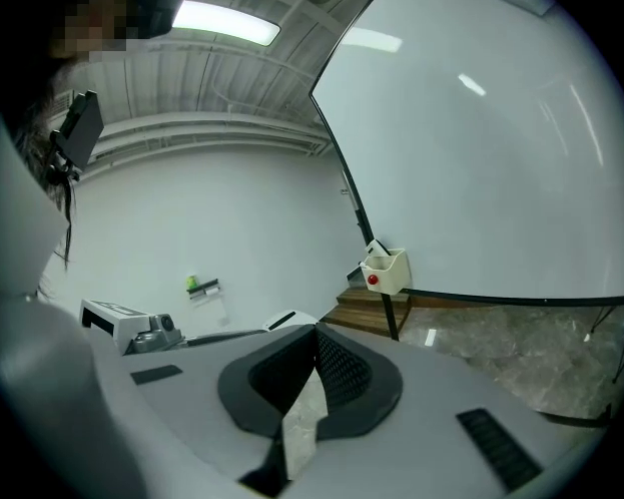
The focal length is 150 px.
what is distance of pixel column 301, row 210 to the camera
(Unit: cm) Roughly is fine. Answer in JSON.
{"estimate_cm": 210}
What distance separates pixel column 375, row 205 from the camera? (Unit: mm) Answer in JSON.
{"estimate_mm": 475}
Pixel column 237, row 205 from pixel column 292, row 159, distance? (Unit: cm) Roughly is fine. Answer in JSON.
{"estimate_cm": 125}
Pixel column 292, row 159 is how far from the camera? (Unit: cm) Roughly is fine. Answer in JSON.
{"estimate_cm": 220}
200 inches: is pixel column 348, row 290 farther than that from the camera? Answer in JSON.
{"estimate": false}
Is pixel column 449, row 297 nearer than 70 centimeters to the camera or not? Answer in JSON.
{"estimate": true}
